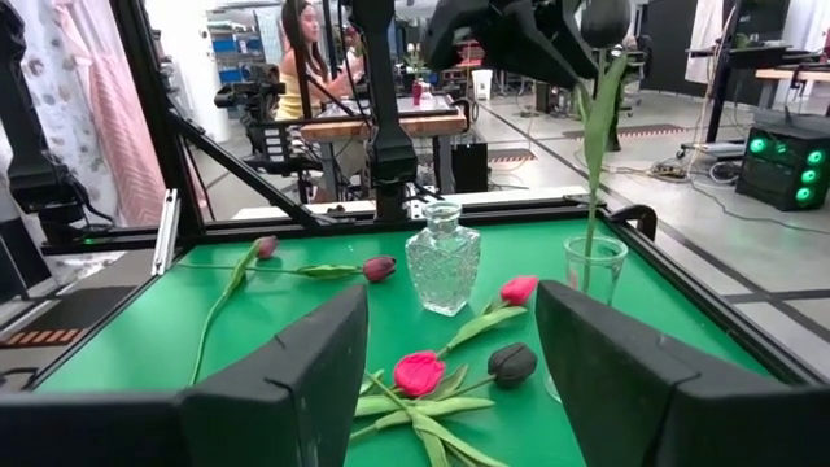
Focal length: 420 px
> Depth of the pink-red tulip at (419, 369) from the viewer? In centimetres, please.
39.2 cm
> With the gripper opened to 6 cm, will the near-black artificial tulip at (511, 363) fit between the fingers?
yep
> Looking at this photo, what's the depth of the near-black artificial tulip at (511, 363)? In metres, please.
0.375 m
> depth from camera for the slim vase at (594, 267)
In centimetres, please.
31.2 cm
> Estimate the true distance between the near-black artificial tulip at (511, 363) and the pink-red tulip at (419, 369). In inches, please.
3.3 in
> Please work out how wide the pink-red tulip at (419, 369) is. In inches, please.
1.8 in
